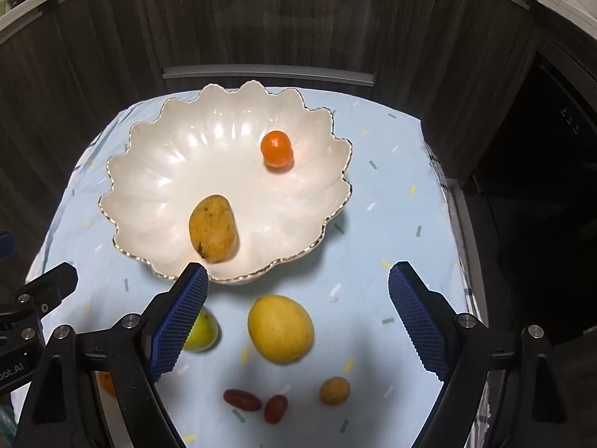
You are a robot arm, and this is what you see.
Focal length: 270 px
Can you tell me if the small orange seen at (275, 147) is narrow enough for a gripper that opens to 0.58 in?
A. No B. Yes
A
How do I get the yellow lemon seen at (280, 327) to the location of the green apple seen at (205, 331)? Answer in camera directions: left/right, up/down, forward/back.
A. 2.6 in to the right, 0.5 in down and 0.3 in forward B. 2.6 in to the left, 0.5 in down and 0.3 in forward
B
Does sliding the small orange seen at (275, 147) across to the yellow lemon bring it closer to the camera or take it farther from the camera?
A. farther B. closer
B
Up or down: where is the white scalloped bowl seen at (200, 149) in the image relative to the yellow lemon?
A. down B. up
B
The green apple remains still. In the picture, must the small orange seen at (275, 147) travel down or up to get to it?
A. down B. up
A
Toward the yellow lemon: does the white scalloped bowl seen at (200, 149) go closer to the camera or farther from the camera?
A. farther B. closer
B
